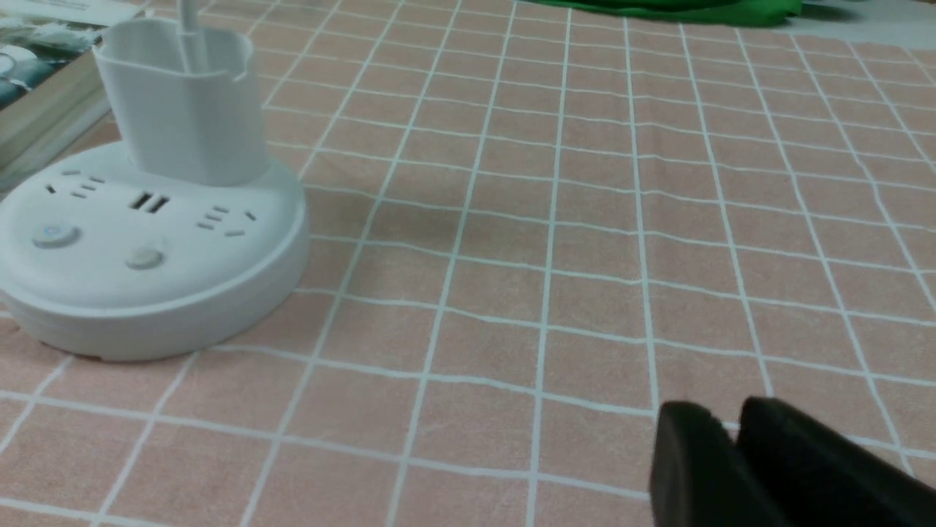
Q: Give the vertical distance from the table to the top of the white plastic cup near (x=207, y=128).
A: It reaches 3.5 inches.
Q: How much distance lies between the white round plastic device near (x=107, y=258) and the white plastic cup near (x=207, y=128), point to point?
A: About 2.7 inches, straight-line.
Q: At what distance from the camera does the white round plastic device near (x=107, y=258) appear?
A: Roughly 10.8 inches.
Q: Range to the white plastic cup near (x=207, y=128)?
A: It's about 11.5 inches away.
